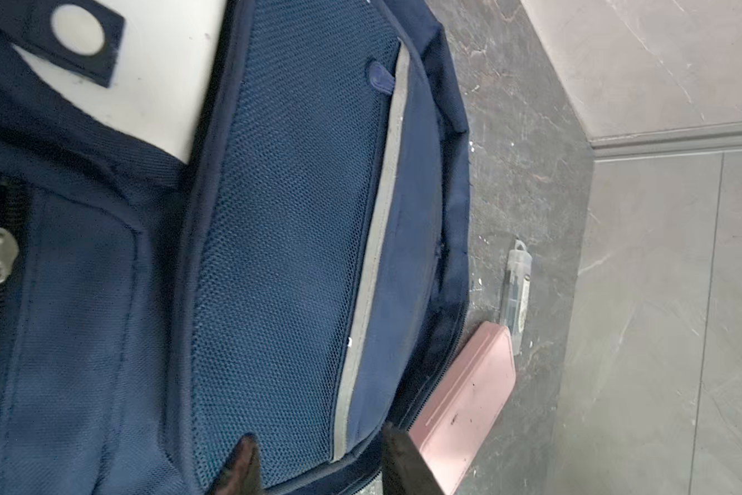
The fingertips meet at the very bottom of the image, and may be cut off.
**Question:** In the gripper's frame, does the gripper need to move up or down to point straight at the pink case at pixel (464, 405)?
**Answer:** down

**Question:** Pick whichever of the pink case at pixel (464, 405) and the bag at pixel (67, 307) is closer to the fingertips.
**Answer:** the bag

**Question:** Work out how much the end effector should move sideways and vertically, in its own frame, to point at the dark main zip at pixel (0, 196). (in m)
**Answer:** 0.095 m left; 0.050 m up

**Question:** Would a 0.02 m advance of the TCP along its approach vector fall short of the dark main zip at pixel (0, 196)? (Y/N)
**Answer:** Y

